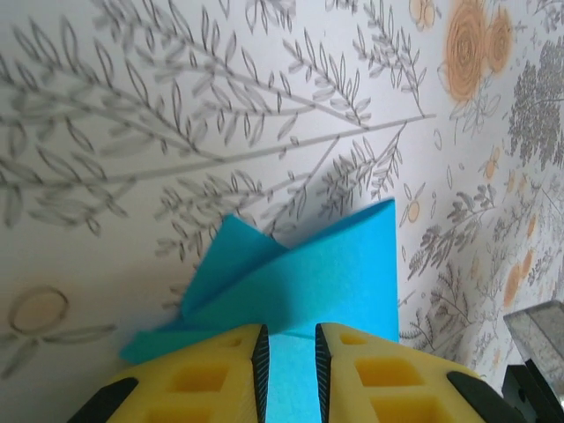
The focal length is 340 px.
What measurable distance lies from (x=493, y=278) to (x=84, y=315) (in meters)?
0.266

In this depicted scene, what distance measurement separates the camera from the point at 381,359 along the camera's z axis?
2.75 inches

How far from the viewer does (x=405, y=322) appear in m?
0.162

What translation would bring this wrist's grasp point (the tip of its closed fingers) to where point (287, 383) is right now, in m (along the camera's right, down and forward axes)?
(-0.001, 0.018, 0.011)

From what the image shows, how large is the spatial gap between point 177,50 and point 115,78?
14mm

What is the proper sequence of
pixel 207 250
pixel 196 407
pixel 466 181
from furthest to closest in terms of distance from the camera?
pixel 466 181 > pixel 207 250 > pixel 196 407

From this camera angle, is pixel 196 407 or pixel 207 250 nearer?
pixel 196 407

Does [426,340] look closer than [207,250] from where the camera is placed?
No

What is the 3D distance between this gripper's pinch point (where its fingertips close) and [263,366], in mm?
16

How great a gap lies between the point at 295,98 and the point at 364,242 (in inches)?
1.91

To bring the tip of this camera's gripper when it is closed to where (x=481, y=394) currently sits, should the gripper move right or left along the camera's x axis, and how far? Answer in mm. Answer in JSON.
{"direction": "right", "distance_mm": 31}

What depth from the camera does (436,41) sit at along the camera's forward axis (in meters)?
0.135

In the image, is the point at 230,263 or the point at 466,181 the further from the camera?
the point at 466,181

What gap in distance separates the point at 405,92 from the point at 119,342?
121mm

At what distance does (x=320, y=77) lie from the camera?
0.316 feet

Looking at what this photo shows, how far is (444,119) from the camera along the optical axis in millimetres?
152

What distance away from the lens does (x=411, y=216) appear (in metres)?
0.147

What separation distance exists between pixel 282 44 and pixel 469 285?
0.636 ft

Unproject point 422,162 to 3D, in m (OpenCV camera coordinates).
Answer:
(0.058, -0.021, 0.145)

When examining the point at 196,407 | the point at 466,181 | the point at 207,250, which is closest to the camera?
the point at 196,407

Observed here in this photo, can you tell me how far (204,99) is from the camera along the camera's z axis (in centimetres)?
7.4

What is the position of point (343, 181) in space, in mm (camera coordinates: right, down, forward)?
(19, -10, 111)

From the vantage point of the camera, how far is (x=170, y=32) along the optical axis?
2.64 inches

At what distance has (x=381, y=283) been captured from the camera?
118 mm

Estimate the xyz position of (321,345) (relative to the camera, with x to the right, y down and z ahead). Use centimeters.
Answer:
(0.8, 3.1, 7.9)

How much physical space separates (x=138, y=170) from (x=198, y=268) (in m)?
0.027

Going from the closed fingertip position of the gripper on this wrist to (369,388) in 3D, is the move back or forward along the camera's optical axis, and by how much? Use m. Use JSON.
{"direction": "back", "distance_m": 0.034}
